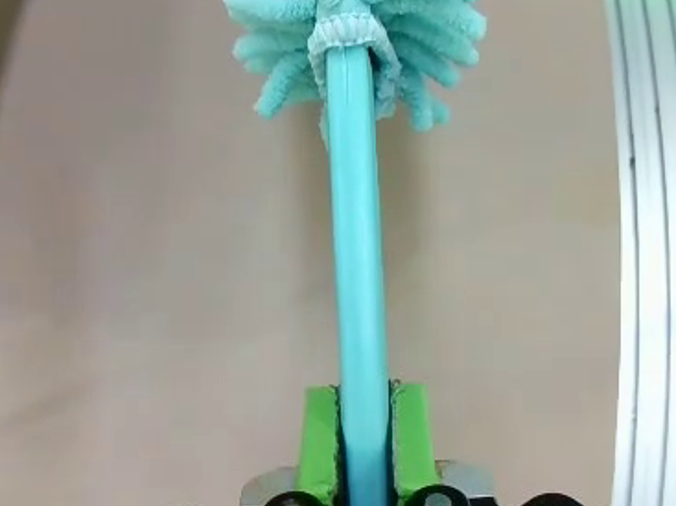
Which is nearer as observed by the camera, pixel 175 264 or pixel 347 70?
pixel 347 70

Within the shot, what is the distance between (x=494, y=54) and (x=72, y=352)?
32.1 centimetres

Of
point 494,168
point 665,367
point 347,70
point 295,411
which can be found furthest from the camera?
point 665,367

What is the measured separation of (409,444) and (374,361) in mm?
17

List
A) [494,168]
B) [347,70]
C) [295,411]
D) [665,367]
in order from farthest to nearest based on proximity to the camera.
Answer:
[665,367] → [494,168] → [295,411] → [347,70]

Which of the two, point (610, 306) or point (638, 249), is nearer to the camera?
point (610, 306)

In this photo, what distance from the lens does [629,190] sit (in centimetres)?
54.2

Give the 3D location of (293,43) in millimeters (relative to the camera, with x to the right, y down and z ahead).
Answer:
(-10, -47, 146)

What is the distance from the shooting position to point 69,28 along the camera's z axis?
41.6cm

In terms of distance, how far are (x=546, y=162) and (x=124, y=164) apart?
259 mm

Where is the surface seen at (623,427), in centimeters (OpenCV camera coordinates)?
(23.1, 14.2, 49.6)

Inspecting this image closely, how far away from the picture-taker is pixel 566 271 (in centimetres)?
38.1

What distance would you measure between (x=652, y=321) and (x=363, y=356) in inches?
18.45

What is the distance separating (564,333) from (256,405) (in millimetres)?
181

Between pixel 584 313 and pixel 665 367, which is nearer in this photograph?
pixel 584 313

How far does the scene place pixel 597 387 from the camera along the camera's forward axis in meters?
0.366

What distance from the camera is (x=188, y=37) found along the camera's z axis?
413 mm

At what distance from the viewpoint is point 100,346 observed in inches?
14.54

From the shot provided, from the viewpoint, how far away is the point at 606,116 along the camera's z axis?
404 millimetres

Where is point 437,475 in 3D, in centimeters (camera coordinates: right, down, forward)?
(1.8, 4.0, 11.6)

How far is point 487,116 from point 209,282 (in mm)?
196

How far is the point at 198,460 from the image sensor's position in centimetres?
35.6

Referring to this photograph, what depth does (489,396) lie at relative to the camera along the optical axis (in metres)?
0.365
